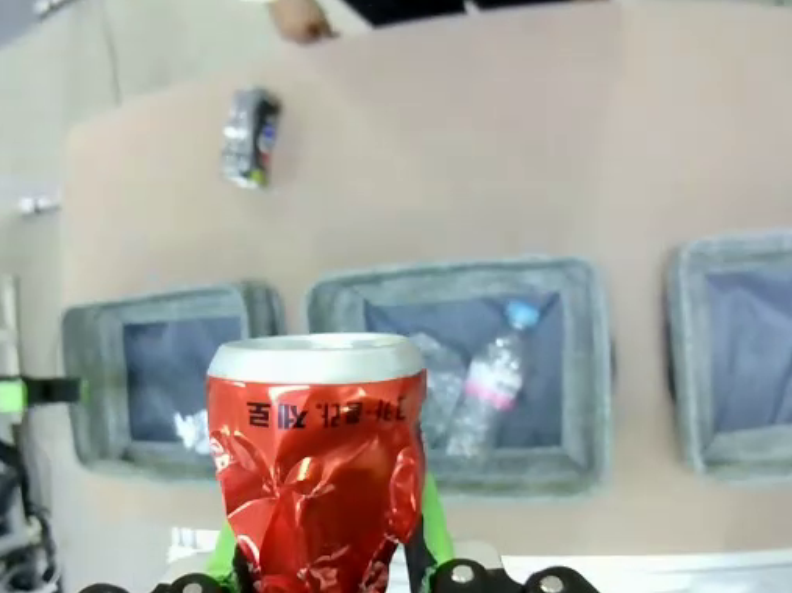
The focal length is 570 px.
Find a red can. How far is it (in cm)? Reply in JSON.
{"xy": [319, 511], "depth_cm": 11.4}
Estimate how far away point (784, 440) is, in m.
0.437
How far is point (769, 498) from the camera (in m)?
0.455
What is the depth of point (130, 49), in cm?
185.0
